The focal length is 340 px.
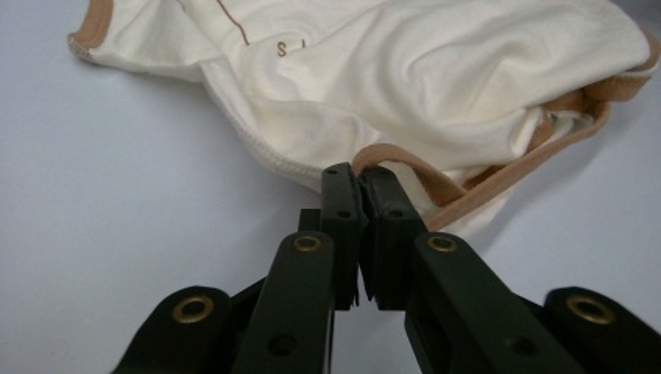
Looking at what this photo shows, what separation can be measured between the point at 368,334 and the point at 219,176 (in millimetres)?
85

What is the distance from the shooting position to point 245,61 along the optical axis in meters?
0.17

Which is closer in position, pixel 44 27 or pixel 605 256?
pixel 605 256

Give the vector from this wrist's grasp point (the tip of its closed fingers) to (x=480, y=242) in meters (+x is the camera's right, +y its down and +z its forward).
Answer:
(0.048, 0.014, 0.016)

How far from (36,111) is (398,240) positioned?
17.2 cm

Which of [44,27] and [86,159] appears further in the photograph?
[44,27]

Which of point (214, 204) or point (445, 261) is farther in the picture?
point (214, 204)

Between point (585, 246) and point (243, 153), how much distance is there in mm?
147

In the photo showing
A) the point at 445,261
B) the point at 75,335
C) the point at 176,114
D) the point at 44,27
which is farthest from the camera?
the point at 44,27

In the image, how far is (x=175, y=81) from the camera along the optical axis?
16.4cm

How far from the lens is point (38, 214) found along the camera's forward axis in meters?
0.13

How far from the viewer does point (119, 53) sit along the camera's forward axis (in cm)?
16.5

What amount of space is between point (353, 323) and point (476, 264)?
0.06 m

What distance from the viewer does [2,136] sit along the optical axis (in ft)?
0.47

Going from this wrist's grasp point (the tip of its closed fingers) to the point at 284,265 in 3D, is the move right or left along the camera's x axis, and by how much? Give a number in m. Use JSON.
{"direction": "left", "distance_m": 0.019}

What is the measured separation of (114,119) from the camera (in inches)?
5.97

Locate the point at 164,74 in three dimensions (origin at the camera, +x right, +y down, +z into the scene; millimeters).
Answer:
(-79, -54, 159)

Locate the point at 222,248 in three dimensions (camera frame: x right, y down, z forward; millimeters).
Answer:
(-41, 23, 127)

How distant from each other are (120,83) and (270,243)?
0.11 metres

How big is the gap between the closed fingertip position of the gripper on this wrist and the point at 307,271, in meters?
0.05

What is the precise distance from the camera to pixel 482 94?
0.13m

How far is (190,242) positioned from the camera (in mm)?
127

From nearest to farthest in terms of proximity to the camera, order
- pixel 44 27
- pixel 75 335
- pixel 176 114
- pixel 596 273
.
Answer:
1. pixel 75 335
2. pixel 596 273
3. pixel 176 114
4. pixel 44 27

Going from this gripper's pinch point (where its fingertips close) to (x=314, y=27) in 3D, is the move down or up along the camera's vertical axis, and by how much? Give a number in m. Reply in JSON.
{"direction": "up", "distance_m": 0.093}

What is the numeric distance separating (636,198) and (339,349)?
0.14 m

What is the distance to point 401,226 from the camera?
0.08 meters

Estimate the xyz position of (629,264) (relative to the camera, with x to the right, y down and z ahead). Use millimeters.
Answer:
(119, 31, 133)
